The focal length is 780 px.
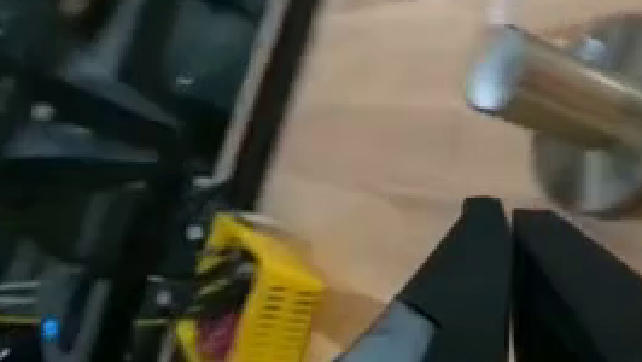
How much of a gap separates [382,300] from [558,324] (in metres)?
0.463

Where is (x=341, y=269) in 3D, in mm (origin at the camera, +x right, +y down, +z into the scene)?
(18, 65, 605)

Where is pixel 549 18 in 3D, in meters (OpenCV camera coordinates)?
(0.134, -0.095, 0.440)

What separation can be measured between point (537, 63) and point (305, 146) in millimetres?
442

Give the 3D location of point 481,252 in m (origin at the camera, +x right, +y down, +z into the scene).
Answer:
(0.018, 0.008, 0.086)

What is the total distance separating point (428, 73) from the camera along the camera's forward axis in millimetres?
561

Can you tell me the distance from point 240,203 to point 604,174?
538mm

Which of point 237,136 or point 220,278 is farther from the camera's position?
point 237,136

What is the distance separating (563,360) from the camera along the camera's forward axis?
0.074m

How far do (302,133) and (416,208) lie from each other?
260 mm

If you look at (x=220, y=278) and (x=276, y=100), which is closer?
(x=220, y=278)

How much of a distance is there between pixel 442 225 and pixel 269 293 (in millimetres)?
169

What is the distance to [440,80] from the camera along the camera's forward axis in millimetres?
542

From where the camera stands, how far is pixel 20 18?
34.6 centimetres

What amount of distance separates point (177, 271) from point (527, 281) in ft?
2.458

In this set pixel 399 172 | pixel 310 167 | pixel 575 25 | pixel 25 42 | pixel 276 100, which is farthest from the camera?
pixel 276 100

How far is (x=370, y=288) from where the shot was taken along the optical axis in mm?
556

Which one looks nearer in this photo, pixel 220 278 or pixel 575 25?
pixel 575 25

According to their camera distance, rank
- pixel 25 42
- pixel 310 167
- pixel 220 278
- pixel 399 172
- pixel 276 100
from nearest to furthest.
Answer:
pixel 25 42, pixel 399 172, pixel 220 278, pixel 310 167, pixel 276 100

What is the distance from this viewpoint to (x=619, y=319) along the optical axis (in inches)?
2.68

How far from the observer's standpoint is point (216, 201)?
2.803ft

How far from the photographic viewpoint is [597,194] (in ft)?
1.121

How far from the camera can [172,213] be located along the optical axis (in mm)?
855
